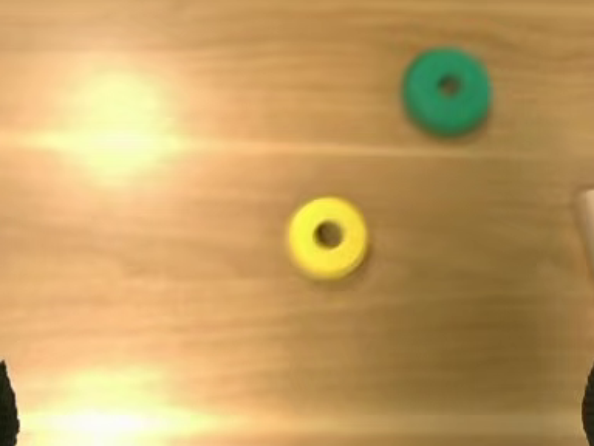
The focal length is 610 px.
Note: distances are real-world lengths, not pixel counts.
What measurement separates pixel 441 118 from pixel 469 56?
0.156 feet

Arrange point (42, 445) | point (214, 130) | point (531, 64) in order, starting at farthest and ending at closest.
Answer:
1. point (531, 64)
2. point (214, 130)
3. point (42, 445)

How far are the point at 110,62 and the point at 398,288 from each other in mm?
231

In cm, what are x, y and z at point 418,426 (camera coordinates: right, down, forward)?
(6.8, 11.5, 34.8)

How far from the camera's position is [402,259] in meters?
0.369

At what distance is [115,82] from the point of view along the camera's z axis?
1.252ft

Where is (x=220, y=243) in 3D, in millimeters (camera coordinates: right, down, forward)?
(-46, 12, 364)

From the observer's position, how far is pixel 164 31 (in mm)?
392

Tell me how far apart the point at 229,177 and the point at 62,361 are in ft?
0.467

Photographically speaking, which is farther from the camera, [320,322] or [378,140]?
[378,140]

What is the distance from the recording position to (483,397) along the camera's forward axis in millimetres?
354

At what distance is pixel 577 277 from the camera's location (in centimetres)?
37.4

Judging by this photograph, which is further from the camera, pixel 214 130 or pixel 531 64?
pixel 531 64

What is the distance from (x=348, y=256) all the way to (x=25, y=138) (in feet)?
0.692

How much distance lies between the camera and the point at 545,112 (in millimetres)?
398

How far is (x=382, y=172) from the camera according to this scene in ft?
1.250

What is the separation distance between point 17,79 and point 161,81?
0.298 ft

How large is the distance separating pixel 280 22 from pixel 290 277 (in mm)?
171

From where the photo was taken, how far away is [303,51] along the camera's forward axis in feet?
1.298

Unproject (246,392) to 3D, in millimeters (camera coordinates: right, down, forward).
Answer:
(-28, 95, 346)

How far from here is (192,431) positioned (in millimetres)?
340

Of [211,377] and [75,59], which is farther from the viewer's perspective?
[75,59]

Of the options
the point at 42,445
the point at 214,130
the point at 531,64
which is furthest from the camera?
the point at 531,64
